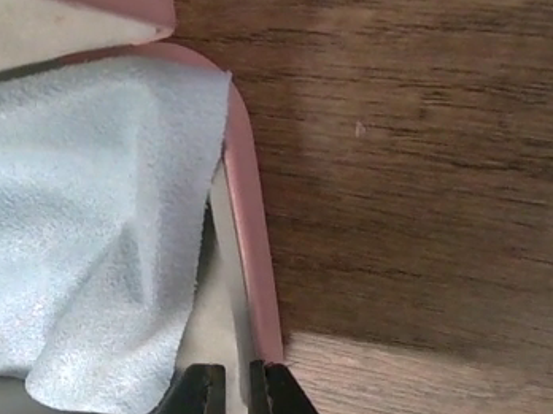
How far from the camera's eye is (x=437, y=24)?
0.290 ft

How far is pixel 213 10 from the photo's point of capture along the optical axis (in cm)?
9.4

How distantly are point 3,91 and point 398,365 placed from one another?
80mm

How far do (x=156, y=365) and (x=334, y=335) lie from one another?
31 mm

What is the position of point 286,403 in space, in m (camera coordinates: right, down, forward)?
(0.001, 0.025, 0.079)

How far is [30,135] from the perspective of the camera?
0.319 feet

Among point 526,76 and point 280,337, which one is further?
point 280,337

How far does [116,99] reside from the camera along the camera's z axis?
90 mm

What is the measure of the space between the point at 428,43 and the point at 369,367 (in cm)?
5.6

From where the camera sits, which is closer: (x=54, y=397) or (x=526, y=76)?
(x=526, y=76)

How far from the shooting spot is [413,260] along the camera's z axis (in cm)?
10.2

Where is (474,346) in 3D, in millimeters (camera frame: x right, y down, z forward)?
(32, 23, 105)

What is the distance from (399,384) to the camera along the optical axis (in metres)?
0.111

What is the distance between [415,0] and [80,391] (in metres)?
0.085

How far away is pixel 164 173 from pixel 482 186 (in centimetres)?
4.8

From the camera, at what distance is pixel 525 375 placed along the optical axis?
0.105m

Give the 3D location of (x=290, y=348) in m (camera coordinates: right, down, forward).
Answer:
(0.002, 0.025, 0.113)

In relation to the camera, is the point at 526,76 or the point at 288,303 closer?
the point at 526,76

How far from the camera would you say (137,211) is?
0.097m

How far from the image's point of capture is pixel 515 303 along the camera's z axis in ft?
0.331

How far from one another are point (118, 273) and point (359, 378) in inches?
1.81
